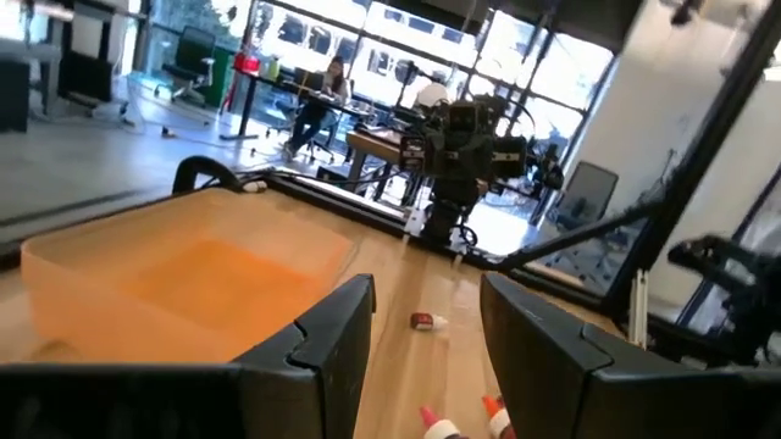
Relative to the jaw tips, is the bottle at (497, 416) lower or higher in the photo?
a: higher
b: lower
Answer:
b
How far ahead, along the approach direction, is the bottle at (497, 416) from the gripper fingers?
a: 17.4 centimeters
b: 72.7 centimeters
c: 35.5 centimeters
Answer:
a
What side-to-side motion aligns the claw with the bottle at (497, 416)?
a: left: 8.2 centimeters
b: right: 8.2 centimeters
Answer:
b
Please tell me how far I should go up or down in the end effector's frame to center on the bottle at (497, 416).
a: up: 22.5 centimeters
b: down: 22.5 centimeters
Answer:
b
